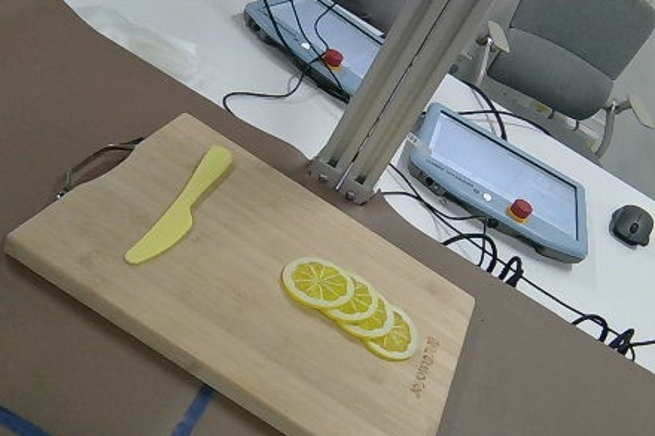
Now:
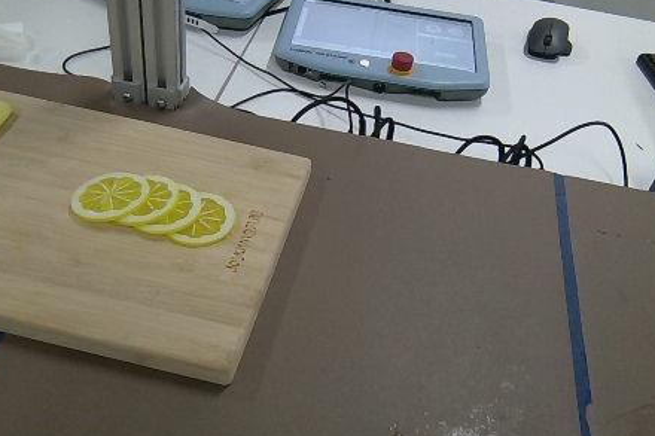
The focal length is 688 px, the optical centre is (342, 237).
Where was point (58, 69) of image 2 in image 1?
[222, 103]
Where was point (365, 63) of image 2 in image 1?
[487, 197]
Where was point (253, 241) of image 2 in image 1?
[431, 370]
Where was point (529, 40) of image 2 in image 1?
[616, 220]
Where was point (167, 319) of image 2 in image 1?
[363, 428]
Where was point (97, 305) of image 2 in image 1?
[306, 394]
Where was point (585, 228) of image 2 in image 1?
out of view
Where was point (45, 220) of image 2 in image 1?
[260, 288]
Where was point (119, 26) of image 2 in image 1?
[353, 121]
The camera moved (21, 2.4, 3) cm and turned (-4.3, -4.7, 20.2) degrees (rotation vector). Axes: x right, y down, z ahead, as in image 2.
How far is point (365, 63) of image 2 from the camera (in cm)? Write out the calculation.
Match in image 1: (487, 197)
Lens distortion: small
With the camera's turn undone = (487, 197) rotated by (4.3, 4.7, -20.2) degrees = (515, 85)
Disparity in x = 515 - 365 = 150 px
Pixels from centre = 515 - 342 = 173 px
Depth = (focal length * move right - pixels from centre * move ahead) / disparity = (688 * 21 - 173 * 3) / 150 = (14448 - 519) / 150 = 13929 / 150 = 92.9 cm
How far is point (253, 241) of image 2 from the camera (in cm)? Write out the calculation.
Match in image 1: (431, 370)
Lens distortion: small
With the camera's turn undone = (431, 370) rotated by (4.3, 4.7, -20.2) degrees = (519, 271)
Disparity in x = 519 - 253 = 266 px
Pixels from centre = 519 - 342 = 177 px
Depth = (focal length * move right - pixels from centre * move ahead) / disparity = (688 * 21 - 177 * 3) / 266 = (14448 - 531) / 266 = 13917 / 266 = 52.3 cm
